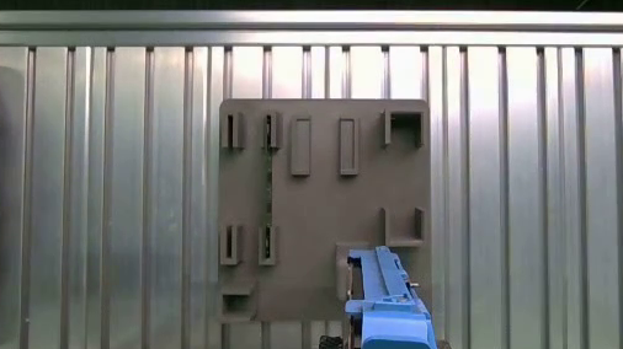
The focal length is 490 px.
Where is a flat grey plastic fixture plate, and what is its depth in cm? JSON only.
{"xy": [319, 209], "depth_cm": 47.5}
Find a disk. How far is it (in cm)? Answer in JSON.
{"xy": [387, 326], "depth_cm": 12.1}
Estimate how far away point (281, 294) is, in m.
0.472
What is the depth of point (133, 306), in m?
0.478
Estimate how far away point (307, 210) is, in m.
0.474
